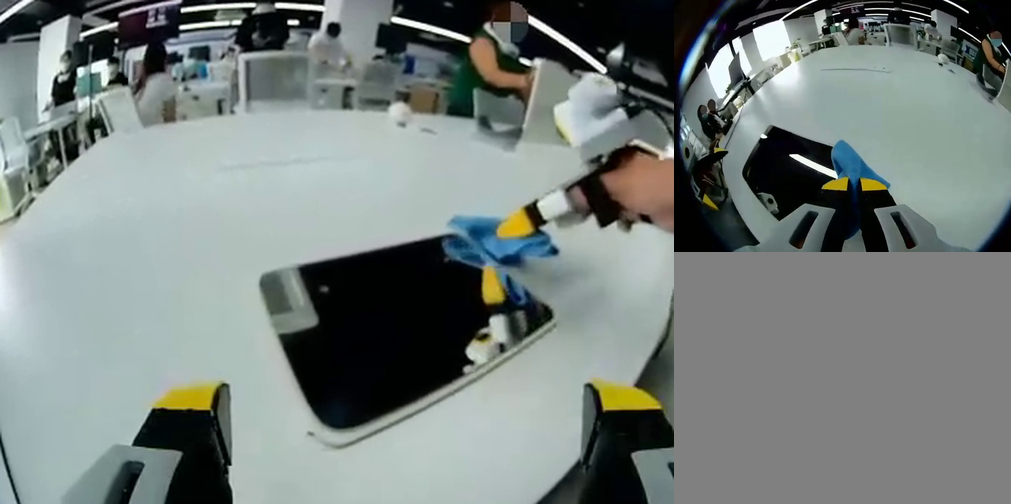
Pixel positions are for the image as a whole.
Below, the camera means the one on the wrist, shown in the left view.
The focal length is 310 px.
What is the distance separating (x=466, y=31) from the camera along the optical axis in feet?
15.565

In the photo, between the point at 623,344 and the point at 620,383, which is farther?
the point at 623,344

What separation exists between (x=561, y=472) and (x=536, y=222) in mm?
229

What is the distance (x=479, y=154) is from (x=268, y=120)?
23.96 inches

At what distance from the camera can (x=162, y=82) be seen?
1699mm

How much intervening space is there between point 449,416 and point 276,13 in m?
2.496

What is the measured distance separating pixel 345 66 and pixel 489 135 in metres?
3.176

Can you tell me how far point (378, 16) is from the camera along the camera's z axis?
462.1cm

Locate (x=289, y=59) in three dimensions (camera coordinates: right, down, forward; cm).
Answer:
(-30.8, -103.4, 146.5)

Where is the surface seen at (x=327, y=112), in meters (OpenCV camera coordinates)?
(-0.050, -0.501, 1.056)

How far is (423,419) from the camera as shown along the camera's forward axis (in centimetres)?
17.0

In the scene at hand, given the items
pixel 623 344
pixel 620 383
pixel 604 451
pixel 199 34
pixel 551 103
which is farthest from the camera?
pixel 199 34

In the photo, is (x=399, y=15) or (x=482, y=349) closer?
(x=482, y=349)

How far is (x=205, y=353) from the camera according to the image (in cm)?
20.7

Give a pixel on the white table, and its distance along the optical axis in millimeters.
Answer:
(131, 272), 275 millimeters

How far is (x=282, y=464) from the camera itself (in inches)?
5.69

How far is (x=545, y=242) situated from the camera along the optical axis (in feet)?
0.883

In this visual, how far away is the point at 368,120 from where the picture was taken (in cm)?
95.6
